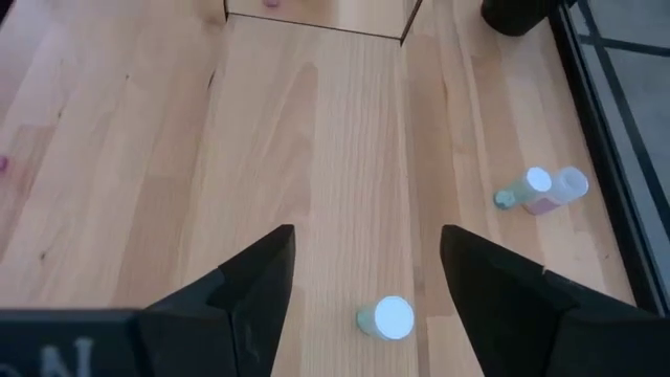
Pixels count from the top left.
> From where this photo was taken, how far away is the spot at pixel <640, 267>?
1) 368 mm
2) 249 mm
1
> Is the gap between the camera and the green-tinted medicine bottle seen at <382, 316> smaller than 100 mm?
1) No
2) Yes
1
> How far does the spot at pixel <500, 351> lie from the point of view of this shot?
1) 254 mm
2) 467 mm
3) 75 mm
4) 138 mm
3
> Determine whether the spot at pixel <446, 50> is positioned at a distance of less than 700 mm from the camera.
1) No
2) Yes
2
> I'd like the distance from the camera to the spot at pixel <394, 147>.
1) 65 mm
2) 339 mm
3) 196 mm
4) 113 mm
2
